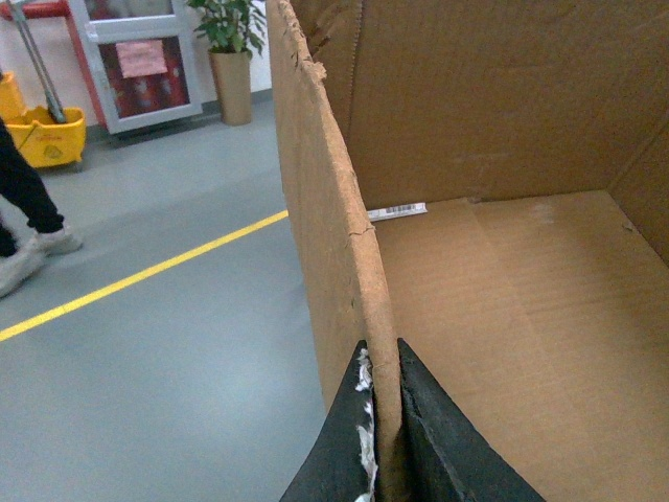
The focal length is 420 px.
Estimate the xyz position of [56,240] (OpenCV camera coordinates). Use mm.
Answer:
(-1105, -74, 1611)

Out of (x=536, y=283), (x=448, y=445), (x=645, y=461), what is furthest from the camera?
(x=536, y=283)

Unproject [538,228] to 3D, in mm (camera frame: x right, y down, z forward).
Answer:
(166, -26, 361)

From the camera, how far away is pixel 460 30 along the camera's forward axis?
236mm

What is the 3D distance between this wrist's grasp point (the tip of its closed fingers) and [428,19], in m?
0.203

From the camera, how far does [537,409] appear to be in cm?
26.6

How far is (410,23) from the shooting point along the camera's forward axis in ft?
0.749

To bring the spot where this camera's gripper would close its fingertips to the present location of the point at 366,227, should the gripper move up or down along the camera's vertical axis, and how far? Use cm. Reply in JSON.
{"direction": "up", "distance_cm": 3.0}

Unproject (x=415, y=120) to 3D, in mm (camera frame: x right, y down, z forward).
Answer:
(47, -93, 283)

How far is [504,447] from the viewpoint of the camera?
251mm

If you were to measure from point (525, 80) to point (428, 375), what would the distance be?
255 millimetres

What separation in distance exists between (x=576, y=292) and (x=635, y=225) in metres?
0.102

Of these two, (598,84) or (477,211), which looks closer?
(598,84)

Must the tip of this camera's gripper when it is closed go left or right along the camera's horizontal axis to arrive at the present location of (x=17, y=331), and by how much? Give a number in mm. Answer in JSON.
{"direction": "left", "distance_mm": 1103}

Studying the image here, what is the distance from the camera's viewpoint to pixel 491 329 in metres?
0.298

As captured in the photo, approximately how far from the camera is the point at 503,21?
237 millimetres

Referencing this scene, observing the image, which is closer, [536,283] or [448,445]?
[448,445]

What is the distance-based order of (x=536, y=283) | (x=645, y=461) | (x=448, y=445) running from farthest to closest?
(x=536, y=283), (x=645, y=461), (x=448, y=445)

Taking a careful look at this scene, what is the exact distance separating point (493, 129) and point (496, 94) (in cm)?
3.1

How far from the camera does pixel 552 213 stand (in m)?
0.371

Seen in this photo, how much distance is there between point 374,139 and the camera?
290mm

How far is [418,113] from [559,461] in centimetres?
23.2

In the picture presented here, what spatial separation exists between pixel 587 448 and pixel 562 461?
0.065ft

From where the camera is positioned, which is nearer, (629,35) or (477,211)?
(629,35)

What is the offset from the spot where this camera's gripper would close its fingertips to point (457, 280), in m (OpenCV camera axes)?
(0.076, -0.006, 0.220)

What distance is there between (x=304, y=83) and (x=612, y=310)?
29.5 centimetres

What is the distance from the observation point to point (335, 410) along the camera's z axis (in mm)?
73
